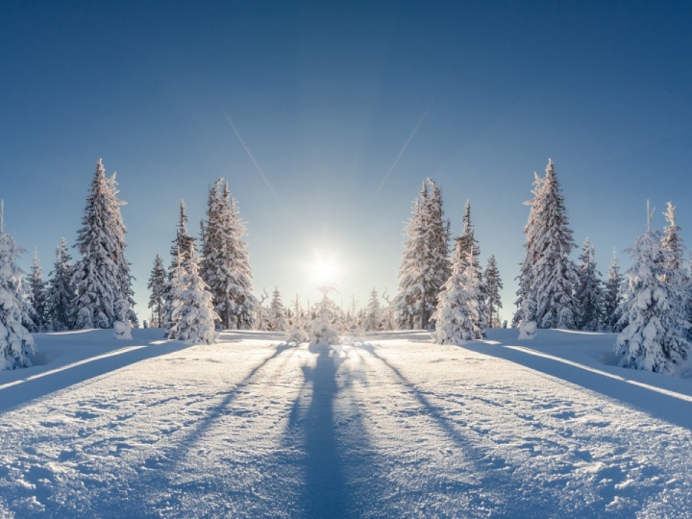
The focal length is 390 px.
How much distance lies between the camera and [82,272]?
2632cm

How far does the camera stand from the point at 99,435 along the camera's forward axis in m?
3.85

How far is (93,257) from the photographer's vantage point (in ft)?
87.1

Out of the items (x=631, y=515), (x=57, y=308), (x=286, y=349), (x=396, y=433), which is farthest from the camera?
(x=57, y=308)

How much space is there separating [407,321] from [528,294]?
9.06 meters

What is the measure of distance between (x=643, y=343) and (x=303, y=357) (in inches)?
357

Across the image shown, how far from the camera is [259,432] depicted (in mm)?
4126

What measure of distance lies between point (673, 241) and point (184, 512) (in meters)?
31.1

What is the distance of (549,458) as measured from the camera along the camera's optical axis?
3528 millimetres

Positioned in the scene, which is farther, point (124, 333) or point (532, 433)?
point (124, 333)

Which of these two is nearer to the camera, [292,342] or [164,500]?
[164,500]

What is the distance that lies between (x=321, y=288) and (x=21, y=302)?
12.6m

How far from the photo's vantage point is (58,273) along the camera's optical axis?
101 ft

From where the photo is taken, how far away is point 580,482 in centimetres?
309

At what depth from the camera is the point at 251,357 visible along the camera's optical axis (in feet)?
36.3

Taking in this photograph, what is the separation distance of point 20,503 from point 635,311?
43.1ft

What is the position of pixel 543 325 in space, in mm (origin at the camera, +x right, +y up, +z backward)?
(13372, -4512, -27464)

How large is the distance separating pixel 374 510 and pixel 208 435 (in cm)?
205

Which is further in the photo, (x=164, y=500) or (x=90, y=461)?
(x=90, y=461)

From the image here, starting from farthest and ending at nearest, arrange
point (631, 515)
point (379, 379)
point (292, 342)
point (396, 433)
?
1. point (292, 342)
2. point (379, 379)
3. point (396, 433)
4. point (631, 515)

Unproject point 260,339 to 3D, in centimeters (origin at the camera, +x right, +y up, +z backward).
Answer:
(-463, -434, -2077)

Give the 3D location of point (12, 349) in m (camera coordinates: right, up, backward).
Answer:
(-8.94, -2.41, -9.92)

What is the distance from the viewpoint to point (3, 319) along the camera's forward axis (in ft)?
32.7
